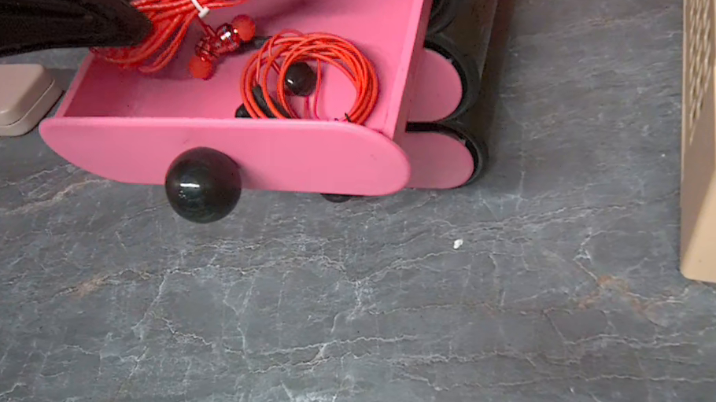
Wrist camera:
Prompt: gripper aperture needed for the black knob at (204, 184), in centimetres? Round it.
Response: ~3 centimetres

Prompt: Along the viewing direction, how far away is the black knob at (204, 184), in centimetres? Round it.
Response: ~22 centimetres

